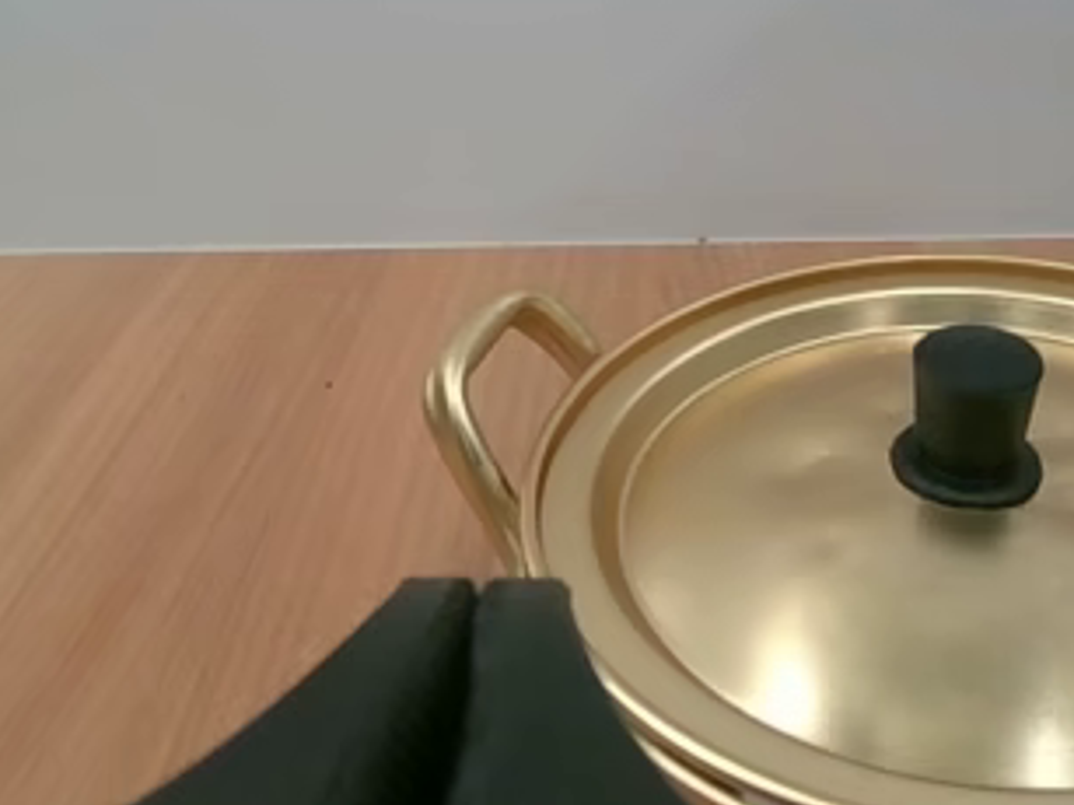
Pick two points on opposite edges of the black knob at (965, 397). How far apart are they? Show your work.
Real span: about 3.2 cm
Edges: (965, 327), (965, 509)
Span in pixels = 509 - 327 = 182 px
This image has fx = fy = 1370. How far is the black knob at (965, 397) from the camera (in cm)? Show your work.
Distance from the camera = focal length * real span / span in pixels = 1370 * 3.2 / 182 = 24.1 cm
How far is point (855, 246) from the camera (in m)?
0.486
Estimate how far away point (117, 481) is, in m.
0.386
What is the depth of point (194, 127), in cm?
48.5
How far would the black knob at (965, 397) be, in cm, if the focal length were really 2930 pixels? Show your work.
Distance from the camera = focal length * real span / span in pixels = 2930 * 3.2 / 182 = 51.5 cm
